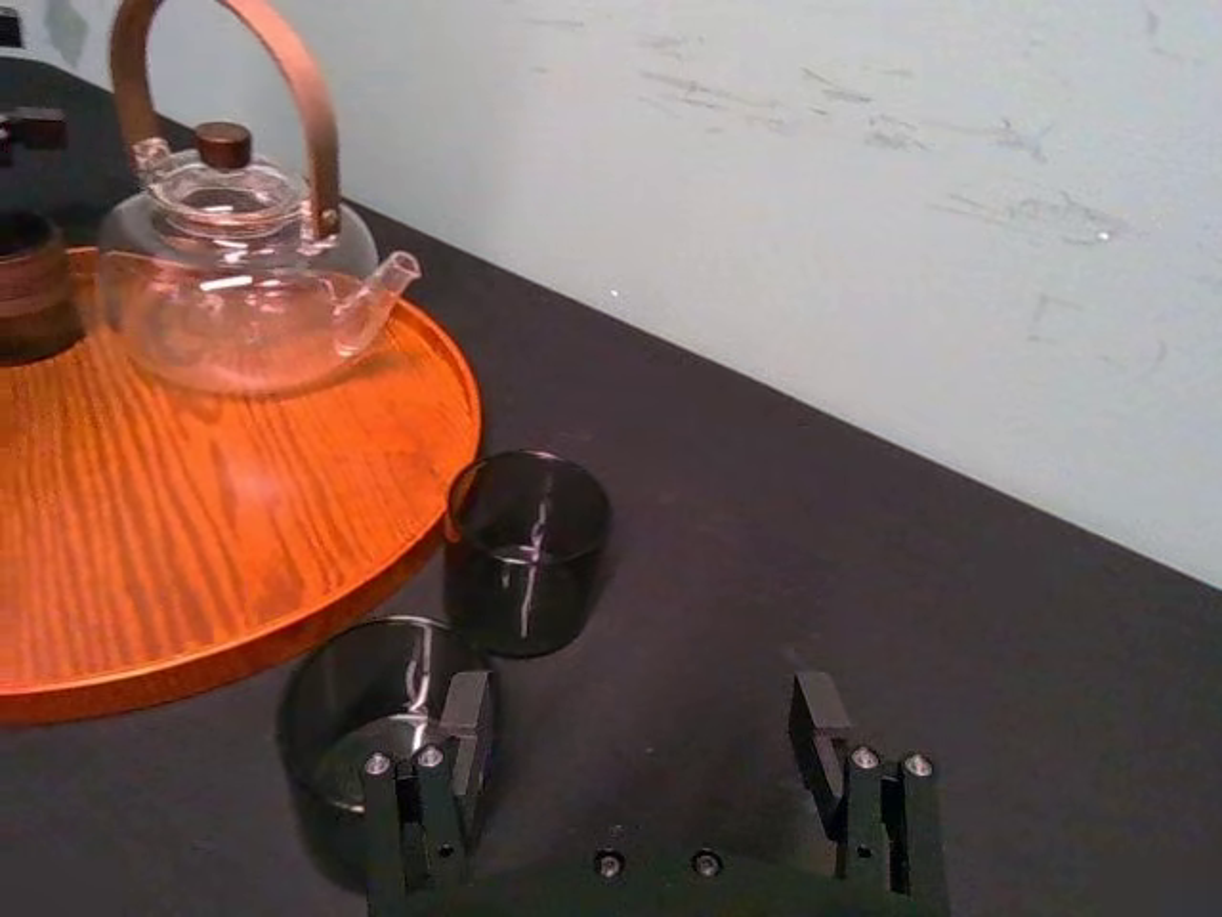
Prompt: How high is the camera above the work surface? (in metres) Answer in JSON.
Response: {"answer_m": 0.255}

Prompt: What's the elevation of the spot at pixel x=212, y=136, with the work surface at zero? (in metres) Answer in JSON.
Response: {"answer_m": 0.122}

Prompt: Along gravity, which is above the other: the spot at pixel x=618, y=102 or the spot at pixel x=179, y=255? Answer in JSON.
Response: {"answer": "spot at pixel x=618, y=102"}

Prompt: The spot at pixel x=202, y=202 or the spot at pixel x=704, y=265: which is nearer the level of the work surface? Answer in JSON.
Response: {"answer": "spot at pixel x=704, y=265"}

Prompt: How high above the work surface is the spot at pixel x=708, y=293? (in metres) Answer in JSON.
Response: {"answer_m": 0.042}

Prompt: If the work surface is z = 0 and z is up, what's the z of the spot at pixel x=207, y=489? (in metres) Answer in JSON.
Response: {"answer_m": 0.000}

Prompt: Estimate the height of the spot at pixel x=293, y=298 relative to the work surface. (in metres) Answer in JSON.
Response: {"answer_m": 0.061}

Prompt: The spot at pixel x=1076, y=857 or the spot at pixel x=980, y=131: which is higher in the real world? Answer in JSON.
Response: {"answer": "spot at pixel x=980, y=131"}

